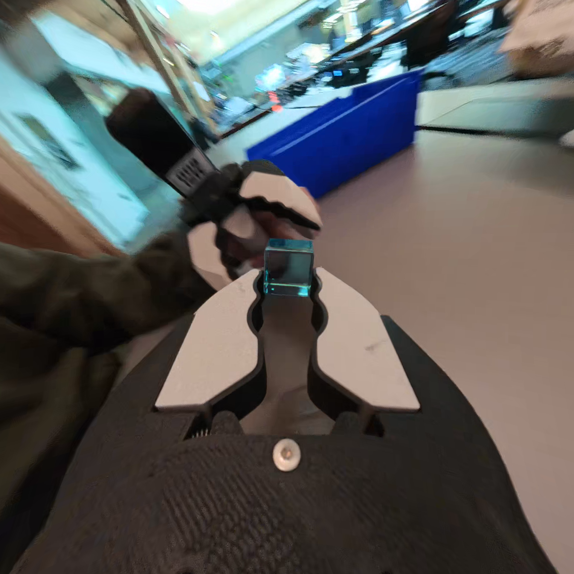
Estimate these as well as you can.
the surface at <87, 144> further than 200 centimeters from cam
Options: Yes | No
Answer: Yes
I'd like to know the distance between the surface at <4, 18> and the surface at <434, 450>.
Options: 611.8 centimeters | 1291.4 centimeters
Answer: 611.8 centimeters
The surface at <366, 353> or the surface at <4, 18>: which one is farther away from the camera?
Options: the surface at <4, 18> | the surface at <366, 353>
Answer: the surface at <4, 18>
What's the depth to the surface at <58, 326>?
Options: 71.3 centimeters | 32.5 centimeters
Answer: 32.5 centimeters
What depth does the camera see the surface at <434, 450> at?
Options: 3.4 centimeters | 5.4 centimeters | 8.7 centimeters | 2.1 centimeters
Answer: 5.4 centimeters
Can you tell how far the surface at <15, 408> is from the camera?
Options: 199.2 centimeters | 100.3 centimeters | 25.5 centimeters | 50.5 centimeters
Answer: 25.5 centimeters
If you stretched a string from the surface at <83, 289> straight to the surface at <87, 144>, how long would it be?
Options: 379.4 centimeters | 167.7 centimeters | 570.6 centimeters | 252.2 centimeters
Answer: 570.6 centimeters
